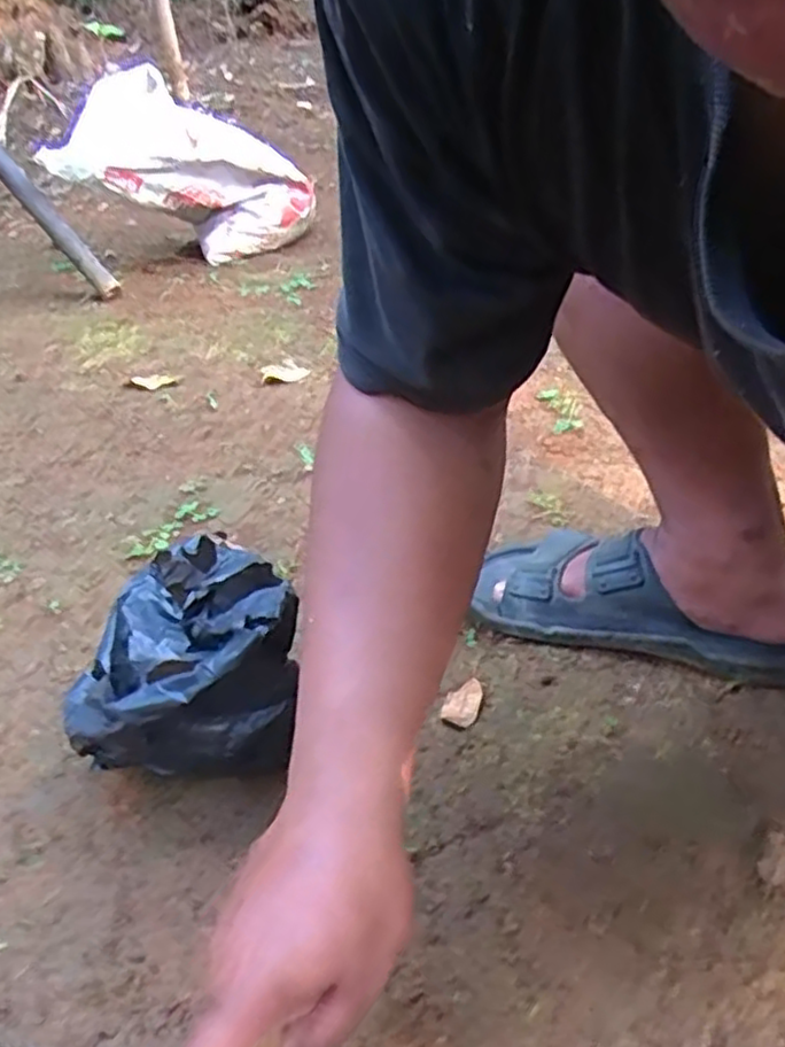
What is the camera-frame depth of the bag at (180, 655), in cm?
55.5
